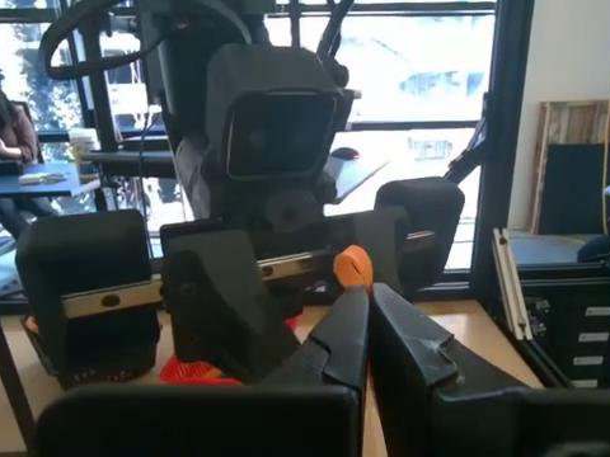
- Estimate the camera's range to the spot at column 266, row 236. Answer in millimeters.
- About 178 mm.
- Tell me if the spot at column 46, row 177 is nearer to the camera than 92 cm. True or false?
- False.
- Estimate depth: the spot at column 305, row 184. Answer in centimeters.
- About 19 cm.
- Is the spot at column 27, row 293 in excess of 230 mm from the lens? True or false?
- False.
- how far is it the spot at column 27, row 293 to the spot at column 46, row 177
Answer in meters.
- About 2.23 m.
